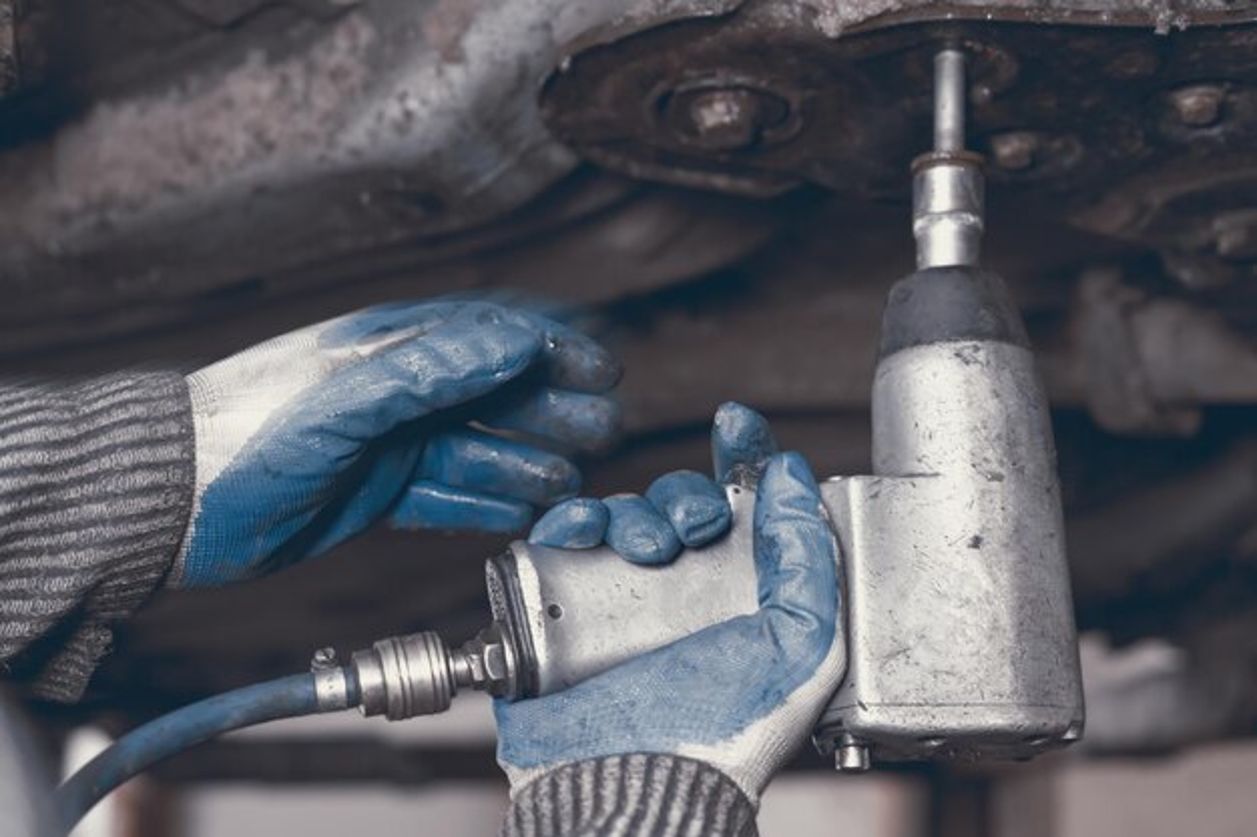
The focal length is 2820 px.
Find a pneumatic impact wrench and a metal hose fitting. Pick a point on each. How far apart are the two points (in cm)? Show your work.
Pneumatic impact wrench: pixel (890, 524), depth ≈ 105.1 cm
Metal hose fitting: pixel (430, 673), depth ≈ 107.2 cm
Difference in the image plane ≈ 18.2 cm
Depth difference = 107.2 − 105.1 = 2.1 cm
Total distance = √(difference in the image plane² + depth difference²) = √(18.2² + 2.1²) = 18.3 cm
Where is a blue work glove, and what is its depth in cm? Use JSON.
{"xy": [388, 432], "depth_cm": 113.2}
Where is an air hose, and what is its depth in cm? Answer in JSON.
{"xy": [294, 697], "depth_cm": 108.3}
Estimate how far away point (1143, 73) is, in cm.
108.5
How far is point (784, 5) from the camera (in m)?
1.079
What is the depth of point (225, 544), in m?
1.134
